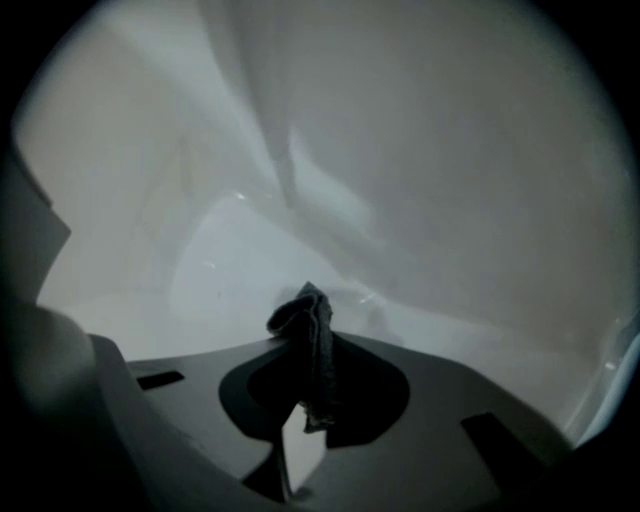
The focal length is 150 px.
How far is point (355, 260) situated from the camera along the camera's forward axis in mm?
132

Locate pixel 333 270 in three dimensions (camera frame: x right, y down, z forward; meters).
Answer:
(0.013, 0.015, 0.132)

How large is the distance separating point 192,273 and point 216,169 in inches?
3.98

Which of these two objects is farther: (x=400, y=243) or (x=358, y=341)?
(x=400, y=243)

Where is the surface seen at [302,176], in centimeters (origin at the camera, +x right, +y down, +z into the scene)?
(-1.4, -6.7, 12.2)

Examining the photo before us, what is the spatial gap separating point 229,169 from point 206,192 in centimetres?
3.0

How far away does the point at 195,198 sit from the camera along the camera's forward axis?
0.12m

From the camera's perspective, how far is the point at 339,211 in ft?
0.42

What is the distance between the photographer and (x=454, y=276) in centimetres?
13.4

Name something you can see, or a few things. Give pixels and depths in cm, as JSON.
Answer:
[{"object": "cabinet", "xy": [420, 201], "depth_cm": 12.4}, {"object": "cloth", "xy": [312, 335], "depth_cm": 9.2}]

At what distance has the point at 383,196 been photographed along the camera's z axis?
0.12m

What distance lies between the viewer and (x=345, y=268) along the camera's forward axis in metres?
0.13

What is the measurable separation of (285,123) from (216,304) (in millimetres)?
185

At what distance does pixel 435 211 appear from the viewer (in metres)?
0.12

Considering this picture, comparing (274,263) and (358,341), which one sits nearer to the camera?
(358,341)

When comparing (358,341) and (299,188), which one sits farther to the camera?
(299,188)

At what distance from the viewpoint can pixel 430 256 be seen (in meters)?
0.13
